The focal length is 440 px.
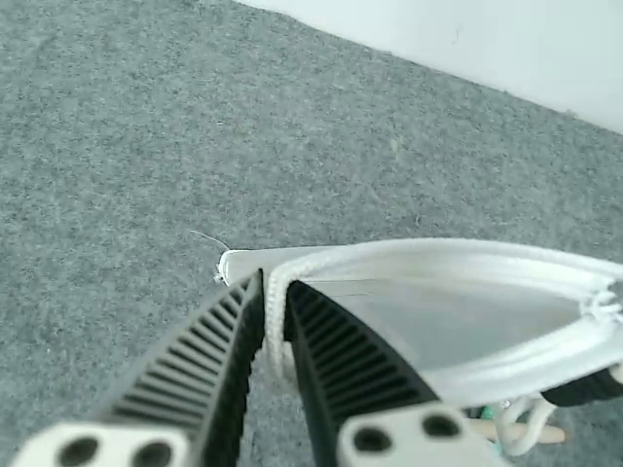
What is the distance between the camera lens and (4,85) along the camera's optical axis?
36.4 cm

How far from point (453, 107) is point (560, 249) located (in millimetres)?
176

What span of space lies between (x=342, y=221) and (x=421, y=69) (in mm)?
219

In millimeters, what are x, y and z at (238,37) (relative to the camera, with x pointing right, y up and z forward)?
(-73, 203, 443)

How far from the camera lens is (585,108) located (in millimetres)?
494

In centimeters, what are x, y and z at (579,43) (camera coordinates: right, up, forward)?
(26.6, 19.4, 43.5)

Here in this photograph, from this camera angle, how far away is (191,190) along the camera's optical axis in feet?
1.155

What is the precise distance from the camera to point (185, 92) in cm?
39.8

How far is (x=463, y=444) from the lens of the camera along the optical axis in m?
0.072

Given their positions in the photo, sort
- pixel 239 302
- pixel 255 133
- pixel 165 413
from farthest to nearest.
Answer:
pixel 255 133
pixel 239 302
pixel 165 413

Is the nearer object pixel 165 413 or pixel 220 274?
pixel 165 413

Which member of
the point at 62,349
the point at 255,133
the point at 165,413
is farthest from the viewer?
the point at 255,133

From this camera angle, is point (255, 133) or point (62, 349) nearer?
point (62, 349)

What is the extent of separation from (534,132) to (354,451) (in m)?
0.481

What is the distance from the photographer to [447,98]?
0.464m

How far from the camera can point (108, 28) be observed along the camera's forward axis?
0.416 metres

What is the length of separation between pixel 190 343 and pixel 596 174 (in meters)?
0.490

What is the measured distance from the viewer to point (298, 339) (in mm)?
106

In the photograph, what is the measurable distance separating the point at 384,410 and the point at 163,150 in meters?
0.332

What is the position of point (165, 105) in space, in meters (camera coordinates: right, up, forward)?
(-0.127, 0.118, 0.387)

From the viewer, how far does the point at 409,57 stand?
19.02 inches

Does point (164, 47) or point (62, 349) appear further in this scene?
point (164, 47)

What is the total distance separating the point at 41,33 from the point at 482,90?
0.438 meters
